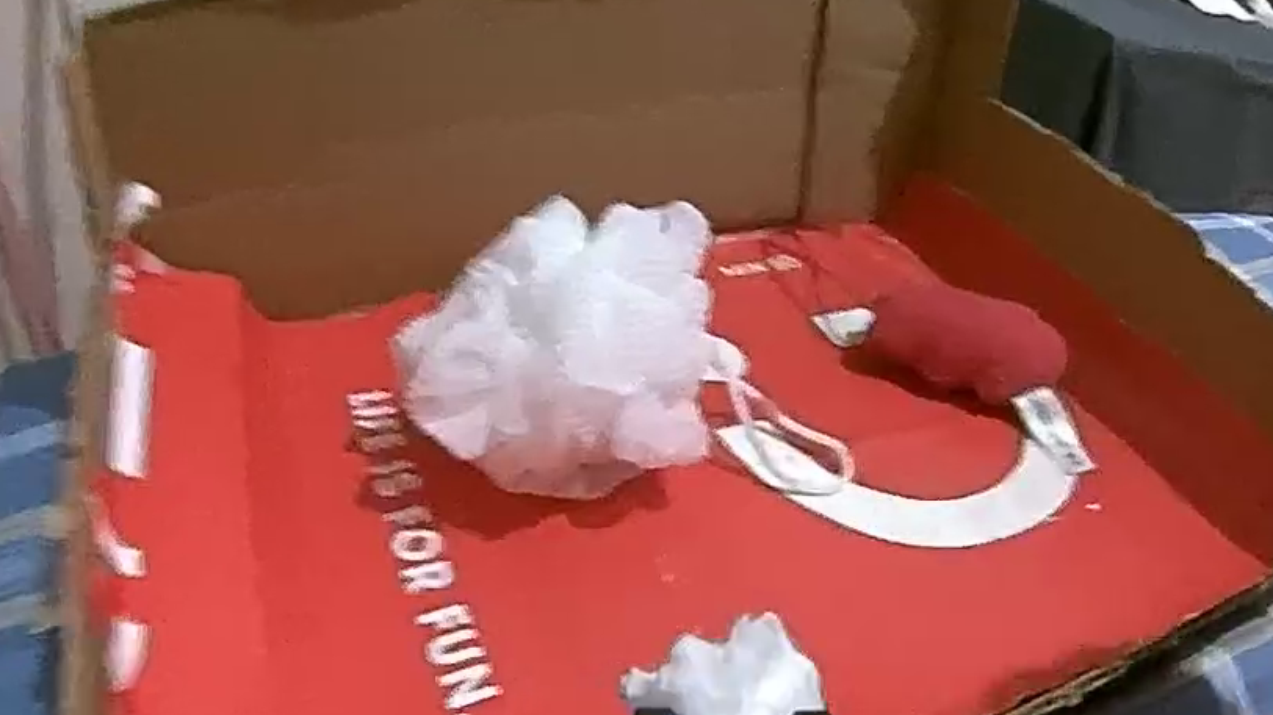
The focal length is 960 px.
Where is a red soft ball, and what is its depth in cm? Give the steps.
Location: (965, 340)
Edges: (875, 317), (1063, 370)
Apparent span = sqrt((1063 - 875)^2 + (370 - 317)^2) = 195 px
Real span ≈ 7.3 cm
Depth = focal length * real span / apparent span = 960 * 7.3 / 195 = 35.9 cm
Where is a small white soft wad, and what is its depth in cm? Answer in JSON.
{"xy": [739, 686], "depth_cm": 12.5}
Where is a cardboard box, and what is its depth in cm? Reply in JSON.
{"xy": [338, 135], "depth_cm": 30.4}
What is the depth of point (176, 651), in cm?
20.0
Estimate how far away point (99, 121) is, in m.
0.252
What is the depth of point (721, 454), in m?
0.306
